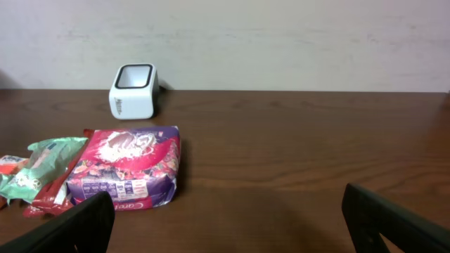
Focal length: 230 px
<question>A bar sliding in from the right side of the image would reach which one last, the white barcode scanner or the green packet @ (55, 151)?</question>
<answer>the green packet</answer>
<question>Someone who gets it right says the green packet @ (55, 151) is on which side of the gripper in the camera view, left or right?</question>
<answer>left</answer>
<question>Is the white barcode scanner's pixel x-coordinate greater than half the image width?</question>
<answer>no</answer>
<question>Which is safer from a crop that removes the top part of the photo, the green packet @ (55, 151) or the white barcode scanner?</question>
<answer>the green packet</answer>
